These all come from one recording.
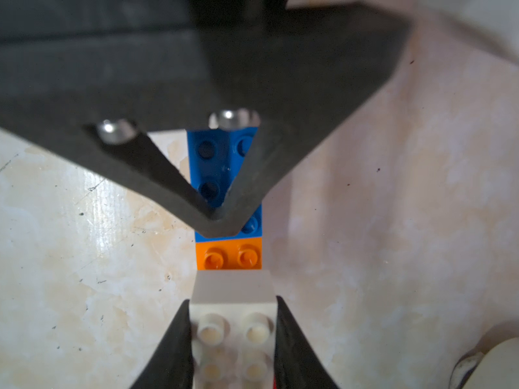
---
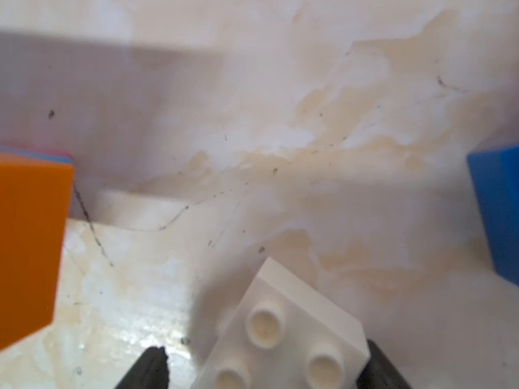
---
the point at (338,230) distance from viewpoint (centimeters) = 10.3
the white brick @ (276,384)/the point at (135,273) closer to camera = white brick @ (276,384)
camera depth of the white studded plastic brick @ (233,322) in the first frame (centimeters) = 8.0
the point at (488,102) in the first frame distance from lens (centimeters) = 19.1
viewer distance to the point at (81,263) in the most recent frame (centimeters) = 11.9
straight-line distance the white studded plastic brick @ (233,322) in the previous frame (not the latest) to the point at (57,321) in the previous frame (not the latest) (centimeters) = 16.3
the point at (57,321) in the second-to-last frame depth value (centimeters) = 14.8
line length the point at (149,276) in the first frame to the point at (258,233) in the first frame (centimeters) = 10.4
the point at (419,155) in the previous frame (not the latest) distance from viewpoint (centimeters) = 18.8
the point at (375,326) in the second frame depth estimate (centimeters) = 10.1
